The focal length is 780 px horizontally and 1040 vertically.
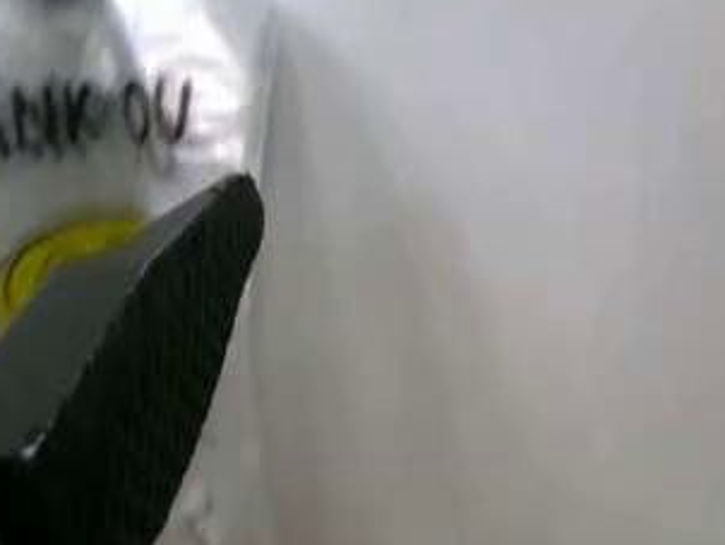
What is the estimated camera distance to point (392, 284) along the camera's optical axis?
1.873ft

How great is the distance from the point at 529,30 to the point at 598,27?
0.159ft

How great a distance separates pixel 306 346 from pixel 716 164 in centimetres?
31.3

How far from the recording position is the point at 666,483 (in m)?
0.578

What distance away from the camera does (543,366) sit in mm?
570

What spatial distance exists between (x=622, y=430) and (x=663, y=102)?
18.8cm

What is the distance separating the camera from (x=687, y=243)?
0.537m

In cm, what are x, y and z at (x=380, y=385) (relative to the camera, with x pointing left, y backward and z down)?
(-1.6, -58.8, 6.2)

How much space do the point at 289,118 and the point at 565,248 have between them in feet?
0.678

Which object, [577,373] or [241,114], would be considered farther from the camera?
[577,373]

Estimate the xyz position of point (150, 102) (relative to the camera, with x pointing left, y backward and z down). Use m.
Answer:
(0.125, -0.496, -0.078)

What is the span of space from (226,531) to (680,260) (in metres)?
0.336

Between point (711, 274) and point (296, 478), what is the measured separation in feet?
1.081

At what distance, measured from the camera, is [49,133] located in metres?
0.539

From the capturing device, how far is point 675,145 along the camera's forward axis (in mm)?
524

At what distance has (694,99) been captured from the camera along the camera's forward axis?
51.5 centimetres

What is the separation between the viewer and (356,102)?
54.7 cm

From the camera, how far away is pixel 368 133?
1.805 feet

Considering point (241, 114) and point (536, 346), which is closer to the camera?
point (241, 114)

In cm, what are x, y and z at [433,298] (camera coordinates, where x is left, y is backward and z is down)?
(-5.3, -56.9, 1.4)
